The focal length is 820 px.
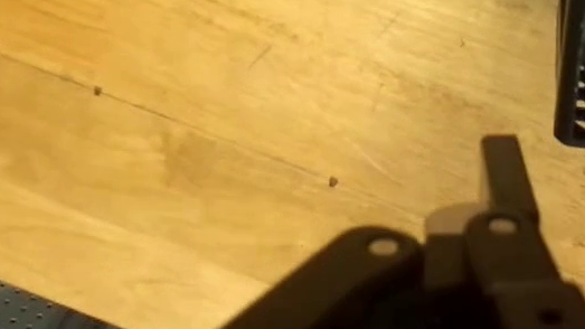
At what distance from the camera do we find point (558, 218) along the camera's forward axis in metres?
0.406

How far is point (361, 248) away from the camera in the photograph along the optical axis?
0.120 meters

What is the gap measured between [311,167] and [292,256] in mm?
58

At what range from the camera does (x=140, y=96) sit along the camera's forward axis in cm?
44.8

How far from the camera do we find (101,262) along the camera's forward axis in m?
0.508

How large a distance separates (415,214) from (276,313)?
32.9 centimetres

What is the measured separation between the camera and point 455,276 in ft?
0.401

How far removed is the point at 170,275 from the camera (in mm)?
498

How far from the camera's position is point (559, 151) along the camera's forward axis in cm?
38.9

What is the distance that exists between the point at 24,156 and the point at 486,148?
38.1cm

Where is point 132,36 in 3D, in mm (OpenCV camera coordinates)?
(-80, -66, 432)

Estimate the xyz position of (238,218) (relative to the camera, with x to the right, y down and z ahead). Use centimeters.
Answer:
(-2.8, 2.9, 46.5)

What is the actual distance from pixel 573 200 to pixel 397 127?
9.6cm

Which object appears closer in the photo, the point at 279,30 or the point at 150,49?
the point at 279,30

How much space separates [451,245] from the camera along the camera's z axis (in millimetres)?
130

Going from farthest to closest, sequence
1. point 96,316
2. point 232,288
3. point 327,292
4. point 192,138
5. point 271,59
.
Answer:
point 96,316
point 232,288
point 192,138
point 271,59
point 327,292

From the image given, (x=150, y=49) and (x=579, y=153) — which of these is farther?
(x=150, y=49)

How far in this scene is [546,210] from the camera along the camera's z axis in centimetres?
40.6

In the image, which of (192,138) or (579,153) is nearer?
(579,153)

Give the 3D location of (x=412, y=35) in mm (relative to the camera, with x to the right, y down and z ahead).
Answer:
(57, -62, 385)

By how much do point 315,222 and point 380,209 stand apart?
0.038m

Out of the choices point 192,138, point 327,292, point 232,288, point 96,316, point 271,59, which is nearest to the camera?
point 327,292

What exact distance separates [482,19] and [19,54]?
0.246 meters
